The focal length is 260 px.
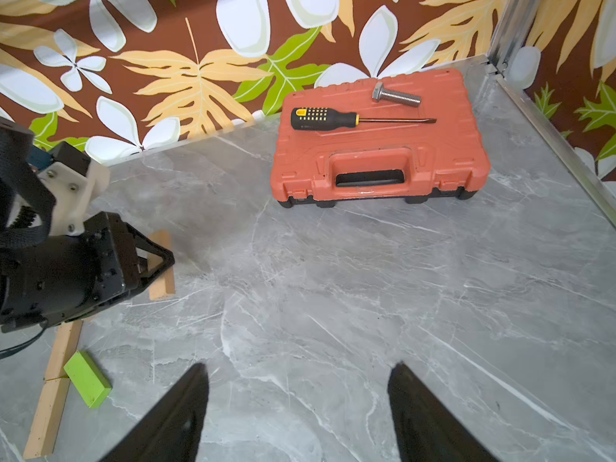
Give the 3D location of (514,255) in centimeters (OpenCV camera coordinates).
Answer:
(23.6, 2.6, 31.1)

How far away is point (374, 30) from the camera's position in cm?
43.9

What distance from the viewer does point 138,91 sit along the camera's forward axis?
1.499 ft

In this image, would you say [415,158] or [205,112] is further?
[205,112]

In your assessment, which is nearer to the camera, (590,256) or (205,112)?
(590,256)

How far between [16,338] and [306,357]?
0.450 m

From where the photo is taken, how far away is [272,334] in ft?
1.031

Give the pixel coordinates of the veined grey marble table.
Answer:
(368, 299)

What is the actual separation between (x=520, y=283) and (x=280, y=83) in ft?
1.526

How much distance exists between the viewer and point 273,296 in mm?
336

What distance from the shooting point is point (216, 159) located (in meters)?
0.473

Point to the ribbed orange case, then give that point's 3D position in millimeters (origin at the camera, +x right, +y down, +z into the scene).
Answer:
[375, 160], at (88, -86, 345)

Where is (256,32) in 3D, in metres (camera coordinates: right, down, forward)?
(-0.085, -0.299, 0.413)

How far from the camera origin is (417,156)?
322 mm

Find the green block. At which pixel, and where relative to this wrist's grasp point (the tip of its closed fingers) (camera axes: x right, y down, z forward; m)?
(87,378), offset (-0.276, 0.123, 0.219)

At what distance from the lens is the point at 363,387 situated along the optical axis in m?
0.275

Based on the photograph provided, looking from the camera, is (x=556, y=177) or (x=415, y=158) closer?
(x=415, y=158)

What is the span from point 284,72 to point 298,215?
10.39 inches

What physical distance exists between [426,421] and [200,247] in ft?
1.228

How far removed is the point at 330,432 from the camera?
0.861ft
